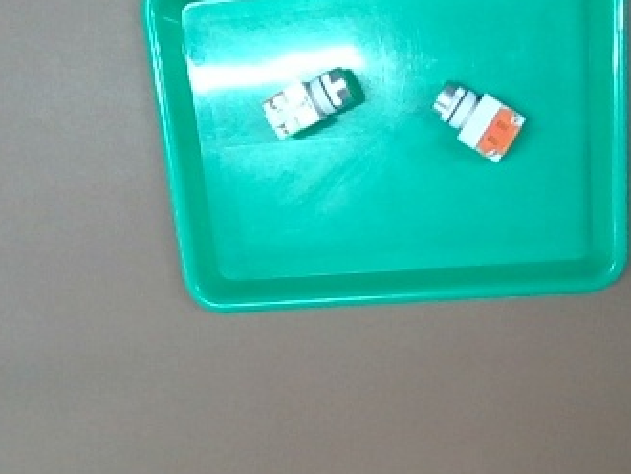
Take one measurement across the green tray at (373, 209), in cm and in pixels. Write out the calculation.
Actual size ≈ 33.4 cm
Opposite edges: (164, 145), (625, 103)
Apparent size = sqrt((625 - 164)^2 + (145 - 103)^2) = 463 px
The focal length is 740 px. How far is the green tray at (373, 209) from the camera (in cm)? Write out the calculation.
Depth = focal length * actual size / apparent size = 740 * 33.4 / 463 = 53.4 cm
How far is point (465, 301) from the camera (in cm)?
58.6
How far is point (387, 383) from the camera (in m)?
0.61
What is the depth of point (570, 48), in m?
0.53
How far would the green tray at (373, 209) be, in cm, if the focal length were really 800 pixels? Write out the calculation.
Depth = focal length * actual size / apparent size = 800 * 33.4 / 463 = 57.7 cm
